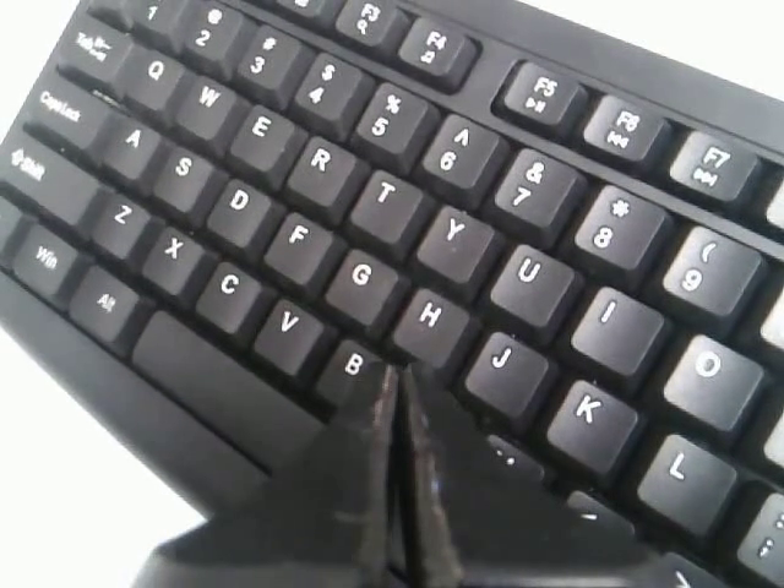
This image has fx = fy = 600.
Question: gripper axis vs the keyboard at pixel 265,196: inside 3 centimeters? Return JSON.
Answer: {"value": false}

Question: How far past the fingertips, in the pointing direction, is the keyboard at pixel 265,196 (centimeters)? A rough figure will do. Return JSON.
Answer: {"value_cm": 5}

